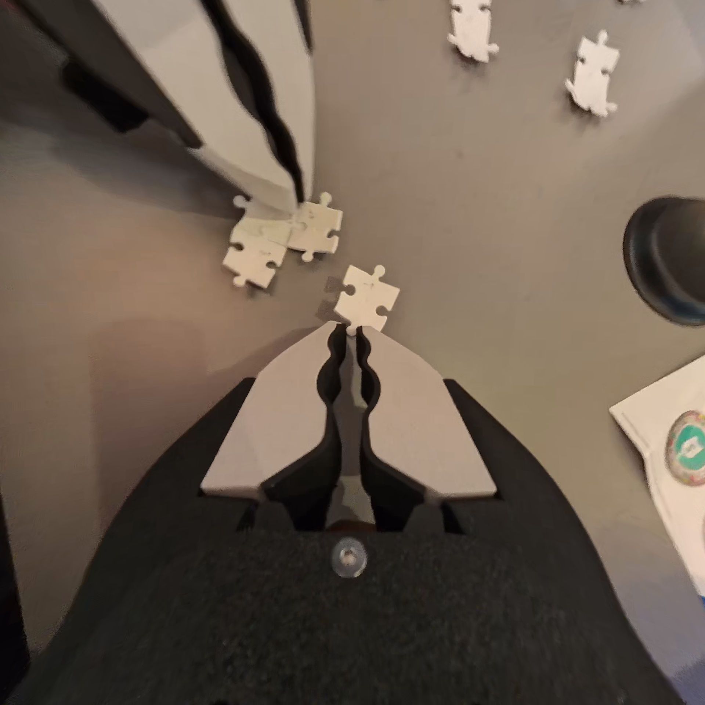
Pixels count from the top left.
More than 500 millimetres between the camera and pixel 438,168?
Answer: No.
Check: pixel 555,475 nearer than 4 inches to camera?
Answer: No.
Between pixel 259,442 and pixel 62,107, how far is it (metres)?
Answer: Around 0.219 metres.
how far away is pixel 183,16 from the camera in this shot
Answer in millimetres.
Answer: Around 90 millimetres.
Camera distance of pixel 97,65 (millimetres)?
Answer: Around 84 millimetres.
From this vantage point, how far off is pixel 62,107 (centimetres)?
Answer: Around 15.8 centimetres.
